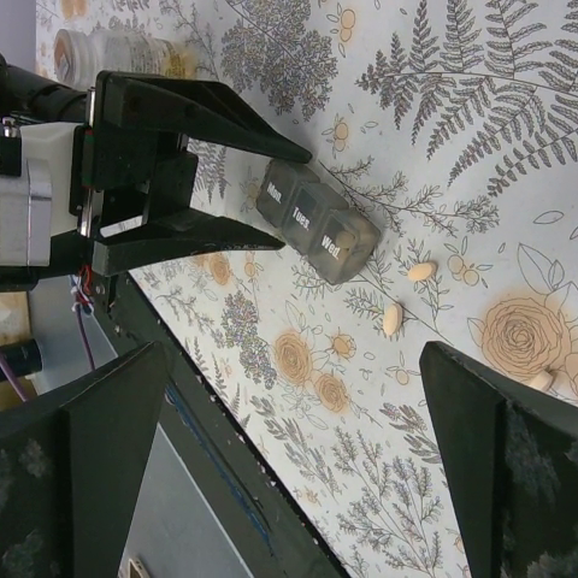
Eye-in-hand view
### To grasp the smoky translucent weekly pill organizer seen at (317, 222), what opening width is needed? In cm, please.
About 4.4 centimetres.

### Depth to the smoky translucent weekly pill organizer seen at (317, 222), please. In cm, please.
27.7 centimetres.

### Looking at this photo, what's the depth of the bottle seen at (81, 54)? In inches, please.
Roughly 12.8 inches from the viewpoint.

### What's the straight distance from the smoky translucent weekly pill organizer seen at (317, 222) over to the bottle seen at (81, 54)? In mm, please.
The distance is about 209 millimetres.

